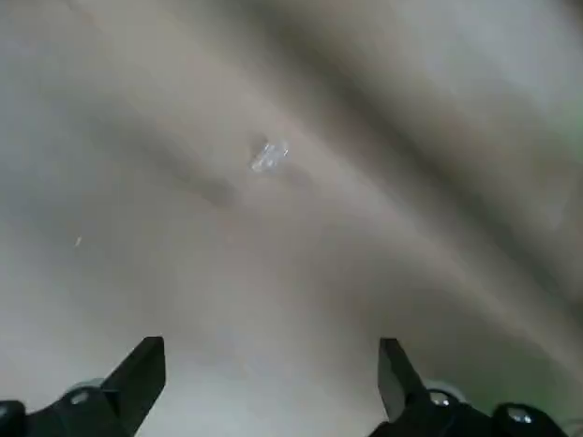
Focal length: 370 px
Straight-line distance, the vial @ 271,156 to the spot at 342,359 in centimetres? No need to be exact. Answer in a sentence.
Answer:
Between the vial @ 271,156 and the spot at 342,359, the distance is 30 cm.
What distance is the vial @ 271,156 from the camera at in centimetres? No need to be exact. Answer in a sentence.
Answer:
The distance between the lens and the vial @ 271,156 is 51 cm.
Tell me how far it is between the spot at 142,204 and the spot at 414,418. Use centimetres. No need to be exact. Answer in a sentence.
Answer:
The straight-line distance between the spot at 142,204 and the spot at 414,418 is 42 cm.
